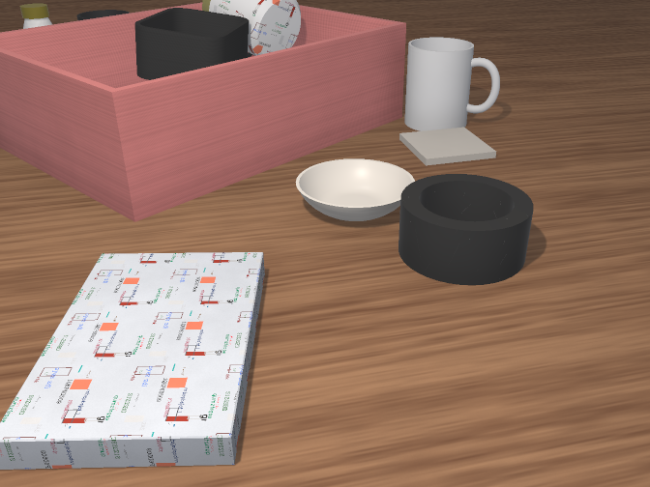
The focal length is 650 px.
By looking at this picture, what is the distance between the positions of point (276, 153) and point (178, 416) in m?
0.398

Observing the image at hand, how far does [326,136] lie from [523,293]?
0.344 metres

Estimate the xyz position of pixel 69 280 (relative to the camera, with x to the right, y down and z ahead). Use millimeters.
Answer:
(-198, 29, 512)

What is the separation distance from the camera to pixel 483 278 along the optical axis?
0.494 m

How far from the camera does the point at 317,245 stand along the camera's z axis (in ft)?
1.816

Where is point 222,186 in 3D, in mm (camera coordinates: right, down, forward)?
(-103, -57, 660)

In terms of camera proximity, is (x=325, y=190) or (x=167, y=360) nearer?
(x=167, y=360)

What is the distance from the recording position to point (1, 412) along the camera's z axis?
1.272ft

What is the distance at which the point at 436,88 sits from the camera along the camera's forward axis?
768mm

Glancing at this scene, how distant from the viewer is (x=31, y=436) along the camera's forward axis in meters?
0.341

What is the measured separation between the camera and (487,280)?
0.496 meters

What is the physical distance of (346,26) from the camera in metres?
0.846

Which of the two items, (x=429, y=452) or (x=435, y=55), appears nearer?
(x=429, y=452)

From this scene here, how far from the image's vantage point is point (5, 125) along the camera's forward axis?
0.726 metres

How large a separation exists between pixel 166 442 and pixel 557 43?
3.736ft

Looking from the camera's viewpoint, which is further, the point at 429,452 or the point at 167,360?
the point at 167,360

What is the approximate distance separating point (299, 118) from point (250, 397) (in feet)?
1.278

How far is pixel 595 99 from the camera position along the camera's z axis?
91.4 centimetres

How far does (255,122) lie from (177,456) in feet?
1.301

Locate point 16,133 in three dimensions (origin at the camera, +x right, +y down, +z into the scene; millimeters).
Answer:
(-331, -118, 712)

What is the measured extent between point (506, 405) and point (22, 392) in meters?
0.278

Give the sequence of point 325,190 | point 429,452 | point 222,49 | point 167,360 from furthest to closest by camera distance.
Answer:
point 222,49 → point 325,190 → point 167,360 → point 429,452

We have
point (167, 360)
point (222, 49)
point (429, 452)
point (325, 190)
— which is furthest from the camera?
point (222, 49)
